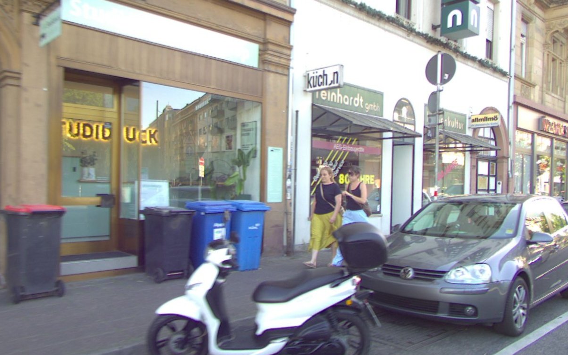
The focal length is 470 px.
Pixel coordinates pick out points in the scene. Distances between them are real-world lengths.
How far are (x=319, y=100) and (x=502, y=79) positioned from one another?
32.7 ft

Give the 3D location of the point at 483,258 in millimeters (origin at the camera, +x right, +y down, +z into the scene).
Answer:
(2025, 804, 5110)

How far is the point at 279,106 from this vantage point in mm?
8924

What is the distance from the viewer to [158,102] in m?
10.8

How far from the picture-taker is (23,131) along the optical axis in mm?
5511

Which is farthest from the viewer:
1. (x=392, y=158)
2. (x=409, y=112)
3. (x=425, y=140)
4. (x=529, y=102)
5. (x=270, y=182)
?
(x=529, y=102)

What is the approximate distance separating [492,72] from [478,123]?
2.40 m

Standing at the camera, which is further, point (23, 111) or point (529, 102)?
point (529, 102)

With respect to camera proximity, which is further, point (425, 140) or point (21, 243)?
point (425, 140)

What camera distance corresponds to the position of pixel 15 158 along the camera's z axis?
5.51 m

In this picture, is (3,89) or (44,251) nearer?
(44,251)

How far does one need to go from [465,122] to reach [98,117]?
11.5 meters

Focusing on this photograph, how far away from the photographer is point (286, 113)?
357 inches

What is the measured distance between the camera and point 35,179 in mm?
5618

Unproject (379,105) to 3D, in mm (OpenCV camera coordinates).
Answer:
(2225, -1646, 11525)

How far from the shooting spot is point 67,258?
6021 mm

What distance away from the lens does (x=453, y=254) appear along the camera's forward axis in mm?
5270

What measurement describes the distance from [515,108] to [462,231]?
13.5 metres

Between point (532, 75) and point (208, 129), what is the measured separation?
46.6 feet

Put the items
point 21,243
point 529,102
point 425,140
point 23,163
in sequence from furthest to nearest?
1. point 529,102
2. point 425,140
3. point 23,163
4. point 21,243

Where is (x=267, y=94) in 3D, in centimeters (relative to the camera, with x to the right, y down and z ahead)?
(-33, -145, 863)

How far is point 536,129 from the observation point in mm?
19772

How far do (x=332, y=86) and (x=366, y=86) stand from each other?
1.25 meters
